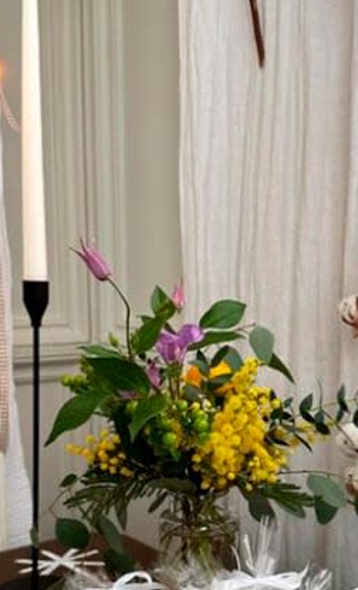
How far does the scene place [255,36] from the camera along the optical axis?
969mm

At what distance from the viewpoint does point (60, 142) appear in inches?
49.8

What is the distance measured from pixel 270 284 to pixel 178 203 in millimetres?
314

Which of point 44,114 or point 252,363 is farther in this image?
point 44,114

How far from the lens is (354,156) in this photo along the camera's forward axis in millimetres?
832

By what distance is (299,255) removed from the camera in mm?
913

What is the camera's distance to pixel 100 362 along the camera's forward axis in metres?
0.61

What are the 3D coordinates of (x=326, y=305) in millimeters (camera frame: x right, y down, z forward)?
(158, 12, 888)

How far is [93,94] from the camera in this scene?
1.26m

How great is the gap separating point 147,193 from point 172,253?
0.10 m

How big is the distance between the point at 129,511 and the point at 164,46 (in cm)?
69

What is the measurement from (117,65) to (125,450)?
2.54ft

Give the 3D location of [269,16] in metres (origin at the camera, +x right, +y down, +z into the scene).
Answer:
(0.10, -0.31, 0.95)

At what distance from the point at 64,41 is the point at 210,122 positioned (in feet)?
1.06

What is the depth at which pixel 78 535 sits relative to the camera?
674mm

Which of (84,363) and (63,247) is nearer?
(84,363)

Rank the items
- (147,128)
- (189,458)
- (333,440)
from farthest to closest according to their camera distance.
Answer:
(147,128) → (333,440) → (189,458)

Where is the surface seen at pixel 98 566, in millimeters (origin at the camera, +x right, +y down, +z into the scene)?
(-78, 264, 795)

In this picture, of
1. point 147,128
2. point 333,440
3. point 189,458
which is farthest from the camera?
point 147,128

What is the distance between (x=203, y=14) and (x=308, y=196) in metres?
0.28

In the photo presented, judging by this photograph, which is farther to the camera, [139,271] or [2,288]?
[139,271]

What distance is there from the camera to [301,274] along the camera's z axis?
2.98 ft

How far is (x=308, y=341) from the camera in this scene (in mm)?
903
